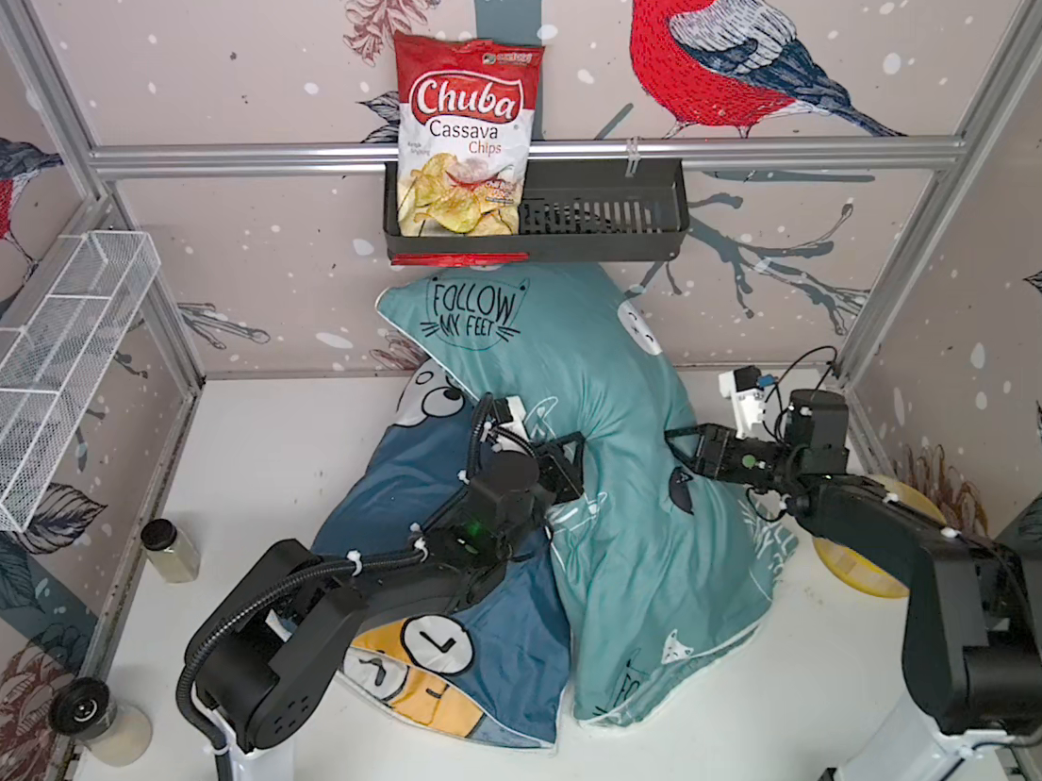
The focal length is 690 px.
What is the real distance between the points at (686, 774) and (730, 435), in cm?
40.8
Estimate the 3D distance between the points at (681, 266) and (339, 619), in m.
0.870
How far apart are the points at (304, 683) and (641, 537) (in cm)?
45.6
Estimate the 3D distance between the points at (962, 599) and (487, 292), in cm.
59.7
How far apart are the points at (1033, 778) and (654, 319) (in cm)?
81.9
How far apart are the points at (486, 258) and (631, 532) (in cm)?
40.4
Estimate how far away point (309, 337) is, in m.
1.230
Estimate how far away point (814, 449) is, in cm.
75.6
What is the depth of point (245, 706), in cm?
48.0
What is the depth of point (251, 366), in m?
1.268
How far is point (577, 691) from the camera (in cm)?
82.8
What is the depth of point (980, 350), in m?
0.931
